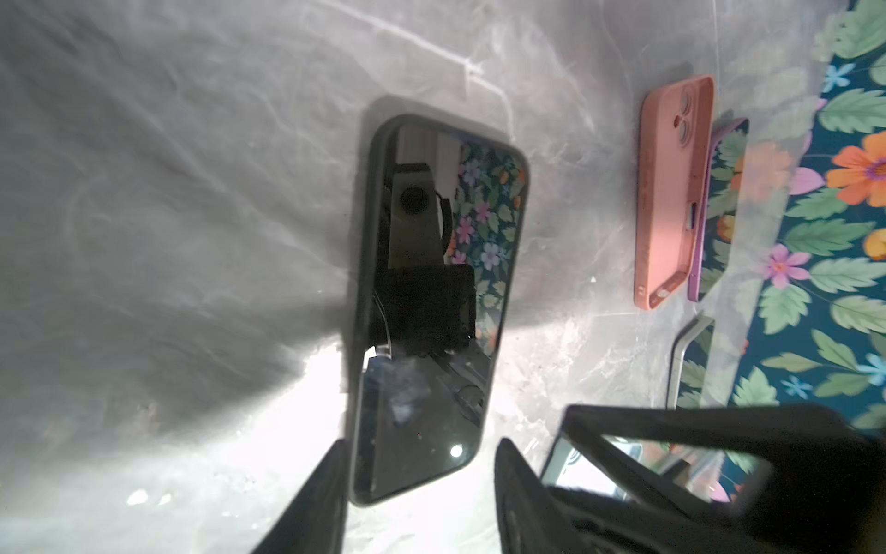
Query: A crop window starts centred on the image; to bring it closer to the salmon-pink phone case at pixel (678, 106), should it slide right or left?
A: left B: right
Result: B
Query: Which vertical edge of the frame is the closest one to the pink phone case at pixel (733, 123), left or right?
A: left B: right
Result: B
